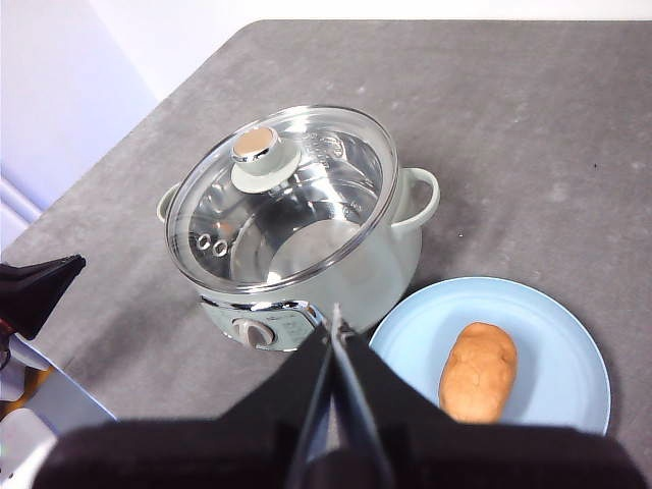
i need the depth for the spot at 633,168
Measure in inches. 19.6 in or so.
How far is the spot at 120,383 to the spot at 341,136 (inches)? It's about 15.0 in.
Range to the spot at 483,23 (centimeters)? The spot at 483,23 sits about 75.6 cm away.
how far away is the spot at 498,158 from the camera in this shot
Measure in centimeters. It's about 56.7 cm away.
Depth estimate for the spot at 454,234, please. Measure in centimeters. Close to 51.8 cm.
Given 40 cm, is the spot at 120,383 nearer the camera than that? no
